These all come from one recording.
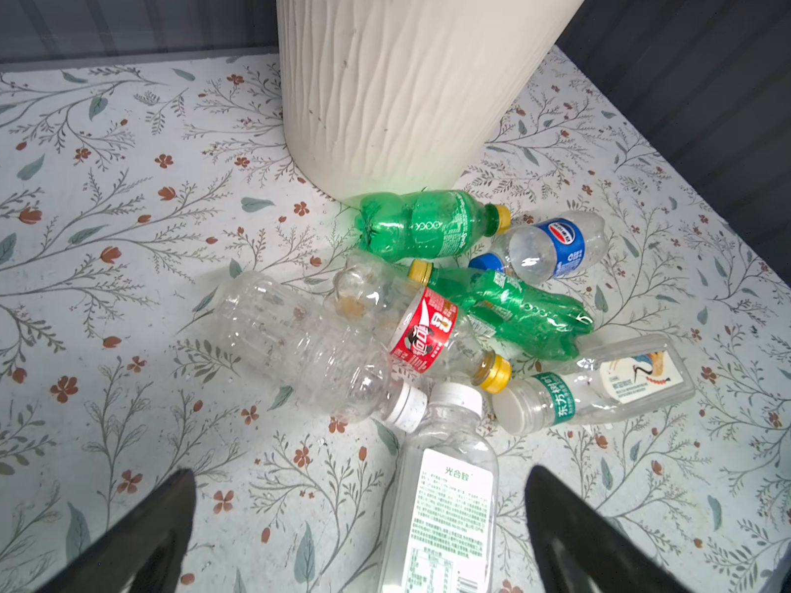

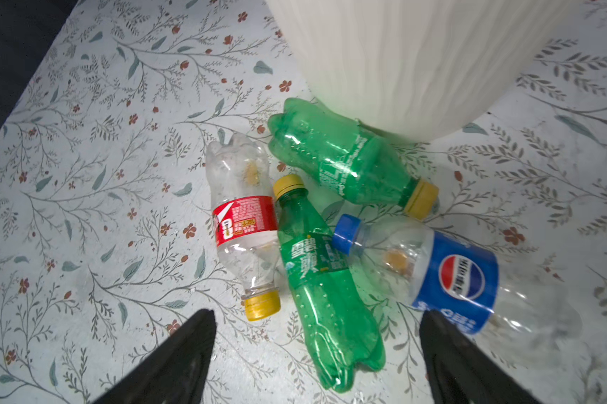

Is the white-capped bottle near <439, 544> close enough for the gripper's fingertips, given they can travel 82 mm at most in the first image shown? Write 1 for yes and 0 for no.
0
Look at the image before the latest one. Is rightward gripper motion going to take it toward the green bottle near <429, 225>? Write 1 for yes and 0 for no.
1
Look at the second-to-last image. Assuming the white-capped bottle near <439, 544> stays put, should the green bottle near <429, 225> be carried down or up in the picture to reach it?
down
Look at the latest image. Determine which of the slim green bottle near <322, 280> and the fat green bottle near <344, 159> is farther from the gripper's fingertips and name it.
fat green bottle
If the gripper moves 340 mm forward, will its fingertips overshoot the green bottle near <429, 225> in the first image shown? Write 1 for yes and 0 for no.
1
